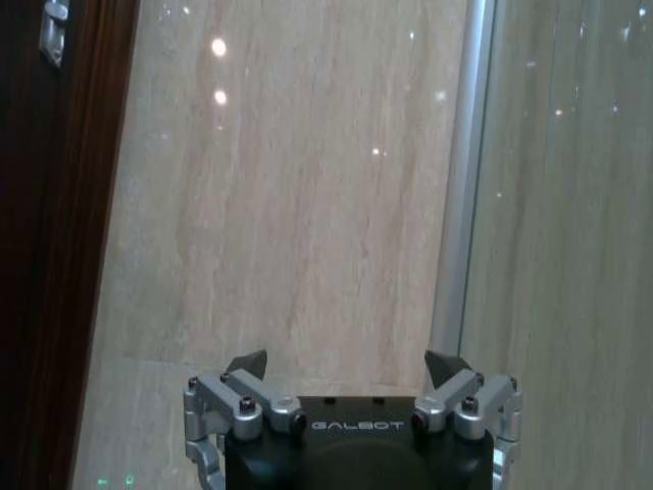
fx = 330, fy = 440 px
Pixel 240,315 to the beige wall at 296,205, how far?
6 in
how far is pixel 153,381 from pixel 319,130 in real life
14 in
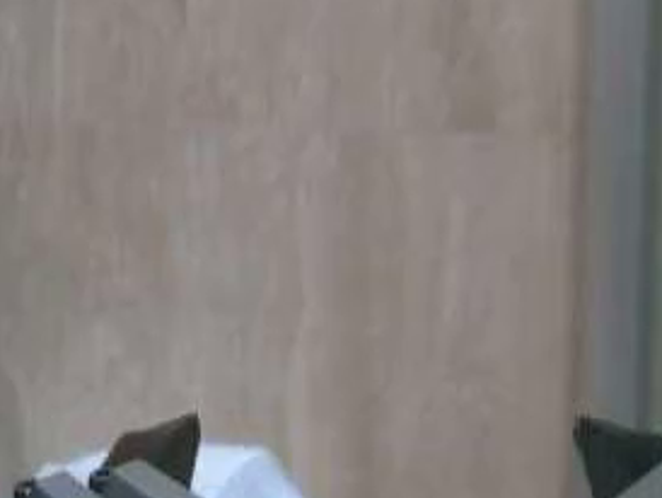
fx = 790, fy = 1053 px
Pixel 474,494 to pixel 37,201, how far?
11 in
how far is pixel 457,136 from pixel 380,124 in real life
2 in
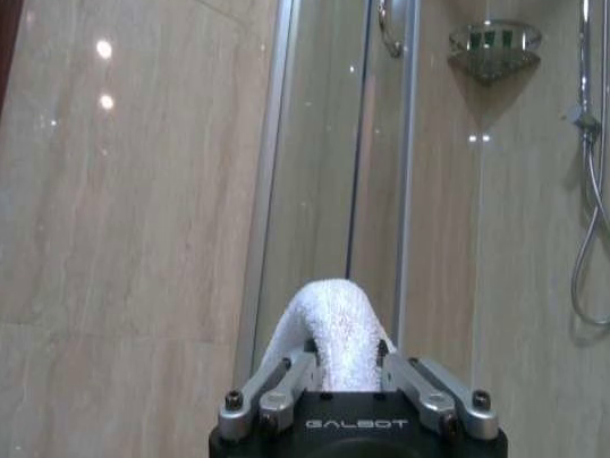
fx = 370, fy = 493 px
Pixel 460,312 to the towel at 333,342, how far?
48 in
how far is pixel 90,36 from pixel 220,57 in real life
11 in
